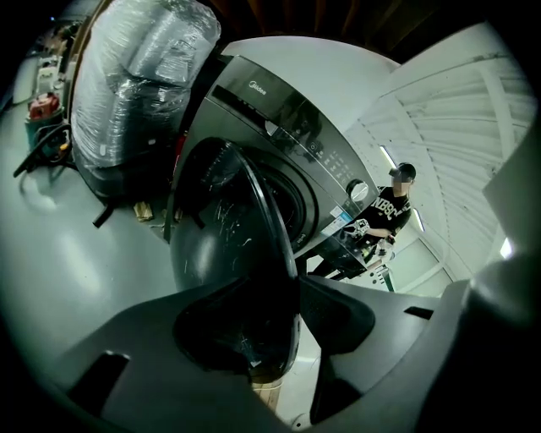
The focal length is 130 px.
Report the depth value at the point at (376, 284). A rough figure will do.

About 212 cm

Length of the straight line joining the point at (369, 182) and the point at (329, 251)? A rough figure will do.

About 48 cm

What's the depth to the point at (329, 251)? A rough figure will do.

About 70 cm

